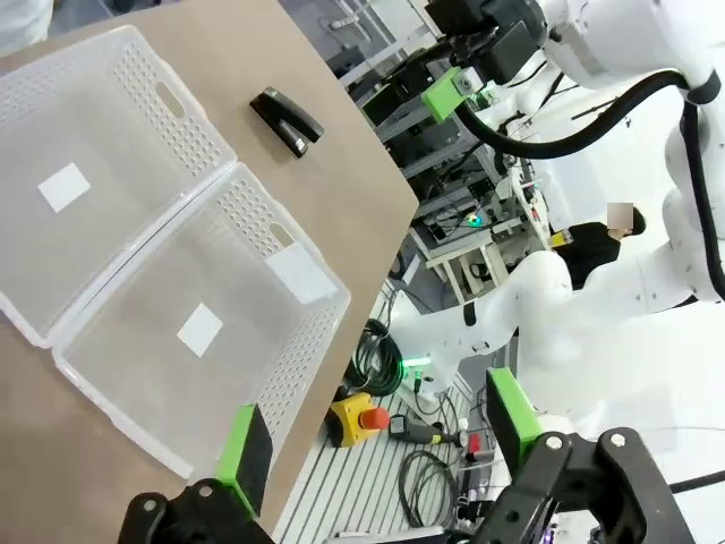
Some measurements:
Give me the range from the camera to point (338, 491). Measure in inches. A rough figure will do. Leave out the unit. 26
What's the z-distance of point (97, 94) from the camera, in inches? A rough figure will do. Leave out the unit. 14
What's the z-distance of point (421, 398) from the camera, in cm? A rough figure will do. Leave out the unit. 87
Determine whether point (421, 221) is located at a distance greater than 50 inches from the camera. yes
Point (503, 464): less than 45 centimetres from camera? no
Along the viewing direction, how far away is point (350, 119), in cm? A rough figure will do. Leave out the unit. 80
